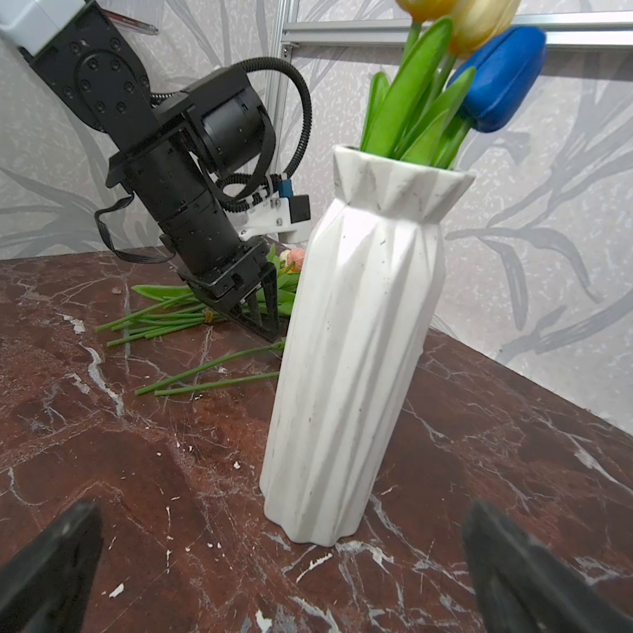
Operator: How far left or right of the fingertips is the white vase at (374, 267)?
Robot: It comes to 1.9 inches to the right.
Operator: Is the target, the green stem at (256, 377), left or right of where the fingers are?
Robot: Left!
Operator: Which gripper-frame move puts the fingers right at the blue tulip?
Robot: 4.2 inches to the right, 4.1 inches up and 5.1 inches forward to get there.
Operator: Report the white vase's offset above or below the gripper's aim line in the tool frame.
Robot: Shift 0.8 inches up to line up.
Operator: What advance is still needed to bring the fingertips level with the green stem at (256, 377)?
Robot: 10.8 inches more.
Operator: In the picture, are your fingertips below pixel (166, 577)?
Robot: No.
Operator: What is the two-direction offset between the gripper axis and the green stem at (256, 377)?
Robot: In the gripper's frame, pointing the fingers straight at the green stem at (256, 377) calls for a shift of 0.8 inches to the left and 6.5 inches down.
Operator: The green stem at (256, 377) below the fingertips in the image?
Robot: No.
